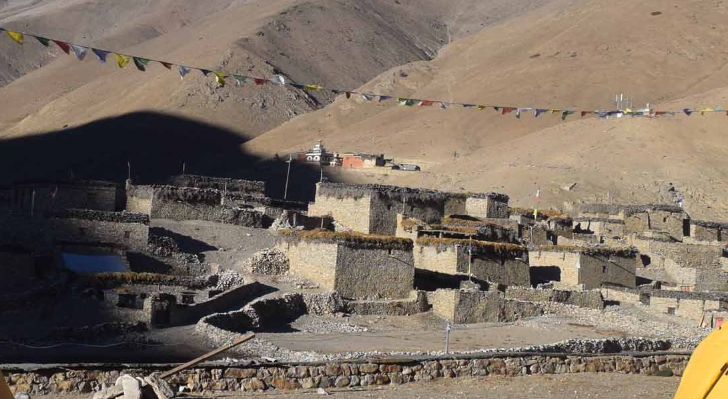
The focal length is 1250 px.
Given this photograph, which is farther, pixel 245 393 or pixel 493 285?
pixel 493 285

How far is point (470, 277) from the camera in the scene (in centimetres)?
2951

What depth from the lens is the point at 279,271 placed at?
29688 mm

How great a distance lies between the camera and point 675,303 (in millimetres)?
27909

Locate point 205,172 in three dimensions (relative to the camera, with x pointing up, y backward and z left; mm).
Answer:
(1408, -64594, 8128)

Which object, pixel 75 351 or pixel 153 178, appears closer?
pixel 75 351

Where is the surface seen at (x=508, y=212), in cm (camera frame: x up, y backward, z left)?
(-41, -3991, -459)

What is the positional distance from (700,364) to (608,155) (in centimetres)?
4229

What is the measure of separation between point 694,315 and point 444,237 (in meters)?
6.43

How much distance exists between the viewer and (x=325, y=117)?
3127 inches

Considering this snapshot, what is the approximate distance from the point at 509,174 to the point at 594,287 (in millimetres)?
23048

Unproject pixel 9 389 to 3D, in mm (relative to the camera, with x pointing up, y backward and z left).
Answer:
(-1668, -11183, 3114)

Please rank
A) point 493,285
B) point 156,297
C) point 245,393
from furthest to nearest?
point 493,285 → point 156,297 → point 245,393

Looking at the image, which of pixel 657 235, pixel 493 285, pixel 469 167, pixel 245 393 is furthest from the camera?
pixel 469 167

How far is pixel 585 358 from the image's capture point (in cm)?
1909

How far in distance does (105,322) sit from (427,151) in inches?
1747

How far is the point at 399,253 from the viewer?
27.8m

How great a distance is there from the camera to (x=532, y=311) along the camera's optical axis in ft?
90.4

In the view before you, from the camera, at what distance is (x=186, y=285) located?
90.8 feet

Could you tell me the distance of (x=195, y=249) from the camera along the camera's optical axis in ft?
114

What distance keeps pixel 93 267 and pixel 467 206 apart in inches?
539

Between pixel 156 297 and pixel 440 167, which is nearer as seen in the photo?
pixel 156 297

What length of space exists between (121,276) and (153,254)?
5956 mm
